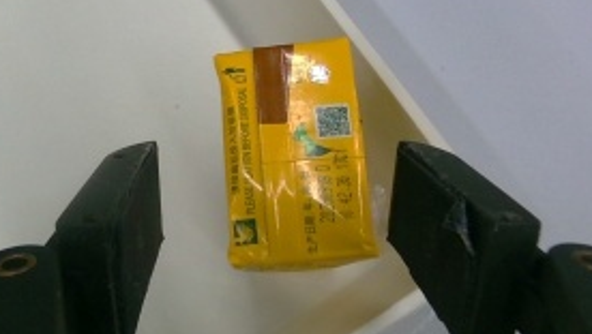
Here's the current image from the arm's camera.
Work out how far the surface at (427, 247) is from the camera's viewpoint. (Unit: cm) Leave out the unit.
9.1
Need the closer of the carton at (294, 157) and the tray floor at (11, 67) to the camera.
carton
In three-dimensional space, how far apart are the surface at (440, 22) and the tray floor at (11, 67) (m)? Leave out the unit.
0.236
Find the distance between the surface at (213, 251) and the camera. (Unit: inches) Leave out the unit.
8.9
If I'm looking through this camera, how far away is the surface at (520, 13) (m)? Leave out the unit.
0.260
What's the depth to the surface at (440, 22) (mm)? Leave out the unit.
258
